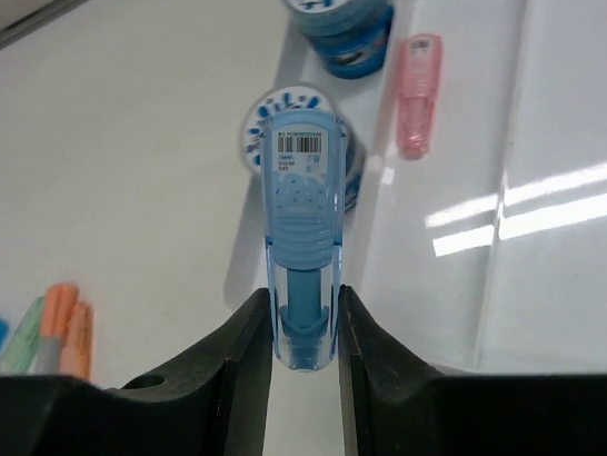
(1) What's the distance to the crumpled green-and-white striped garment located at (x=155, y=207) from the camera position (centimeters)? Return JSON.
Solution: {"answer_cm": null}
(2) Locate the white tray and estimate the distance from the camera (centimeters). Return JSON.
Solution: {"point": [587, 139], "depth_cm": 25.2}
